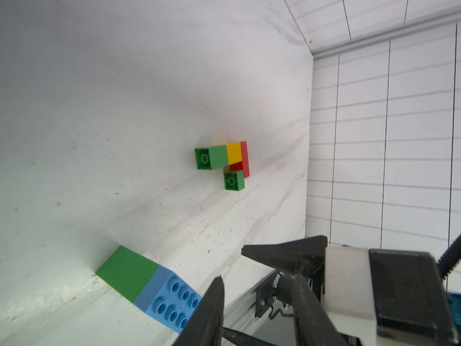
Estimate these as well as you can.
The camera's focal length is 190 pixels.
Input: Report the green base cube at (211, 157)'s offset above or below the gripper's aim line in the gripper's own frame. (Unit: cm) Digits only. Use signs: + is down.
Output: 2.1
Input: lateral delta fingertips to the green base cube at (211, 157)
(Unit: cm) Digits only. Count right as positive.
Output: -5.7
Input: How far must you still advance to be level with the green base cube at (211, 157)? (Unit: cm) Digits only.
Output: 20.2
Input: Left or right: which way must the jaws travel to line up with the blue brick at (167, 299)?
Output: left
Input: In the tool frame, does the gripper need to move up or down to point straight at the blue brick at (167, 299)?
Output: down
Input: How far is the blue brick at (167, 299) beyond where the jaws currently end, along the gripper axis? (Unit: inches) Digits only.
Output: 1.5
